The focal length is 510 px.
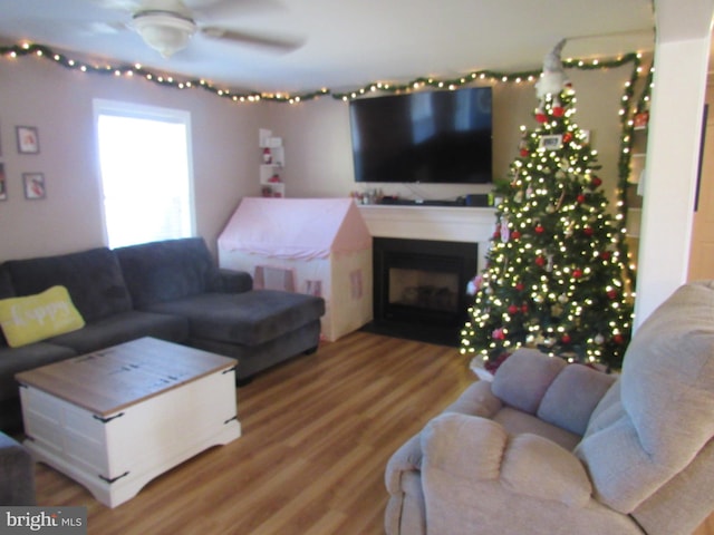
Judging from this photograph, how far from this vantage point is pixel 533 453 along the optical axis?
160cm

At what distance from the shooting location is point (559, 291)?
3500 mm

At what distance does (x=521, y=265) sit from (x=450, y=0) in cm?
180

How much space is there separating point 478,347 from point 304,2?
258 centimetres

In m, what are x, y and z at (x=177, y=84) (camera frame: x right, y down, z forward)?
(-1.61, -1.65, 4.62)

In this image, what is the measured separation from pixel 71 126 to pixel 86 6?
4.42 ft

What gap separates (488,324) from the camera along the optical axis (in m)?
3.84

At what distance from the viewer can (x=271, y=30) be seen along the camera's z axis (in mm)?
3271

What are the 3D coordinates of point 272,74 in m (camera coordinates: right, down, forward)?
(-0.74, -1.70, 4.52)

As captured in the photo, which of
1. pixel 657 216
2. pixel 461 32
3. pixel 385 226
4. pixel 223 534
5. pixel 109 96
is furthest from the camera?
pixel 385 226

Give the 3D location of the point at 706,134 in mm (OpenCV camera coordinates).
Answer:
(3233, -1232, 4754)

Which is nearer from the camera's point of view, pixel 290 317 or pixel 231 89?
pixel 290 317

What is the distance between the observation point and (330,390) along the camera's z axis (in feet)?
11.7

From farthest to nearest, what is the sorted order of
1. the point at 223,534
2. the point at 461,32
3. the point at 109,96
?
the point at 109,96
the point at 461,32
the point at 223,534

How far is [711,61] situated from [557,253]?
251 centimetres

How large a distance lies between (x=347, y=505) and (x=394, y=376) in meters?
1.55

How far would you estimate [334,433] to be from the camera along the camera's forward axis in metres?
2.97

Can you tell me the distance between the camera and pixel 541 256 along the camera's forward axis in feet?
11.5

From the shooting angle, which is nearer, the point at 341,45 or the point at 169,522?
the point at 169,522

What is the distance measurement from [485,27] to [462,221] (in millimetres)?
1730

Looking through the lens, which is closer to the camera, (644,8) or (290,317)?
(644,8)

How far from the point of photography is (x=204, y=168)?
5008 millimetres

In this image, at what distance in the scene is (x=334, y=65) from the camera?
165 inches
